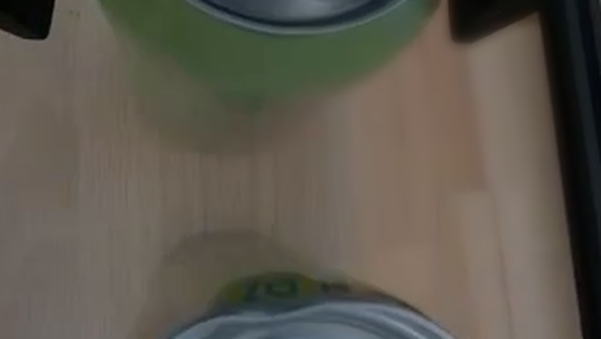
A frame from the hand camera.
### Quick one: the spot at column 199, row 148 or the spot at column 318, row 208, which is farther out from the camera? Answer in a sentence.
The spot at column 318, row 208 is more distant.

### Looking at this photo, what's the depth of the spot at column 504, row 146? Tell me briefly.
Roughly 257 mm.

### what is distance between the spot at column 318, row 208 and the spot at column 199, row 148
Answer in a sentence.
It comes to 67 mm.

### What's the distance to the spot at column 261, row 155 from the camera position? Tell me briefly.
194 mm.

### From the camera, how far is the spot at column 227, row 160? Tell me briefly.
Roughly 188 mm.

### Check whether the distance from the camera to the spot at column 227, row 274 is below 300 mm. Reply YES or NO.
YES

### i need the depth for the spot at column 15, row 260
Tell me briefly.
Estimated at 174 mm.

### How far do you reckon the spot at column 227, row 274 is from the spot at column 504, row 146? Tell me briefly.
Best guess: 141 mm.

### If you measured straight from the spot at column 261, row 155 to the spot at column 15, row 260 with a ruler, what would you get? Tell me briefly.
82 mm or so.

